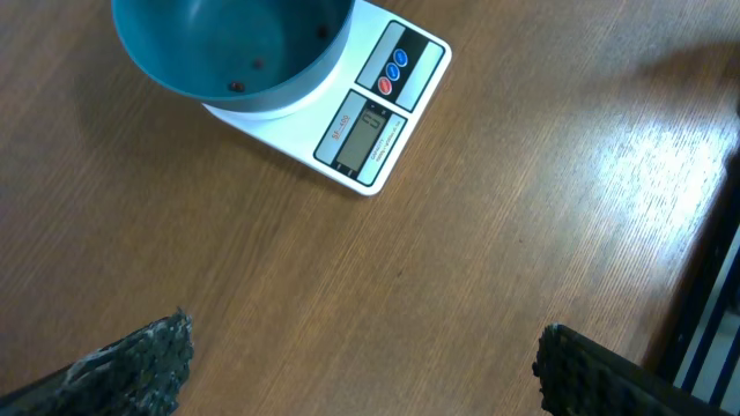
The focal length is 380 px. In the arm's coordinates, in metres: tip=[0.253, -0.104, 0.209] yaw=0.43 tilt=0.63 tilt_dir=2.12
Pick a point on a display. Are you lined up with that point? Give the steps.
Display: at (368, 127)
Where the gripper would land if lowered straight down: (392, 295)
Error right in the picture: about -0.019 m
Error up in the picture: about 0.138 m
Picture right, in the arm's axes = (cos(yaw), sin(yaw)) = (cos(0.43), sin(0.43)) = (0.909, 0.417)
Picture up, in the arm's axes = (-sin(yaw), cos(yaw)) = (-0.417, 0.909)
Move = error right * picture right + error up * picture up = -0.019 * (0.909, 0.417) + 0.138 * (-0.417, 0.909) = (-0.075, 0.118) m
Target = tip + move = (0.253, -0.104) + (-0.075, 0.118) = (0.178, 0.014) m
Distance to move = sqrt((-0.075)^2 + 0.118^2) = 0.140 m
Lined up (within 0.02 m)? 0.140 >= 0.02, so no
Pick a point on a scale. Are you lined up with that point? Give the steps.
Scale: at (342, 131)
Where the gripper would land if lowered straight down: (392, 295)
Error right in the picture: about -0.041 m
Error up in the picture: about 0.134 m
Picture right, in the arm's axes = (cos(yaw), sin(yaw)) = (cos(0.43), sin(0.43)) = (0.909, 0.417)
Picture up, in the arm's axes = (-sin(yaw), cos(yaw)) = (-0.417, 0.909)
Move = error right * picture right + error up * picture up = -0.041 * (0.909, 0.417) + 0.134 * (-0.417, 0.909) = (-0.093, 0.105) m
Target = tip + move = (0.253, -0.104) + (-0.093, 0.105) = (0.160, 0.001) m
Distance to move = sqrt((-0.093)^2 + 0.105^2) = 0.140 m
Lined up (within 0.02 m)? 0.140 >= 0.02, so no
